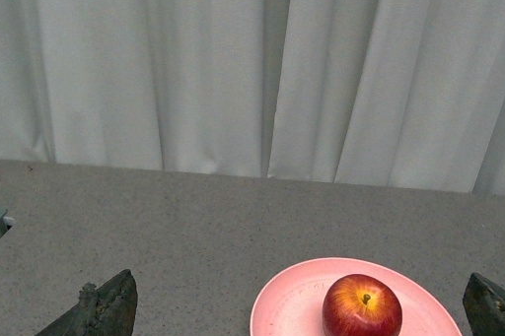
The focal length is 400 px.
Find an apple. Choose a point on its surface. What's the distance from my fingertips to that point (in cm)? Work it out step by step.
Where the fingertips would meet: at (300, 284), depth: about 10.2 cm
Apple: at (361, 305), depth: about 38.2 cm
Forward = object depth - fingertip depth = 38.2 - 10.2 = 28.0 cm
Right of the fingertips: about 8.8 cm
Down from the fingertips: about 7.2 cm
Straight-line distance = sqrt(forward^2 + right^2 + down^2) = sqrt(28.0^2 + 8.8^2 + 7.2^2) = 30.2 cm
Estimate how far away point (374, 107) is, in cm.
65.7
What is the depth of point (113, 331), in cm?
8.5
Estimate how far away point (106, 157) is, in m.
0.740
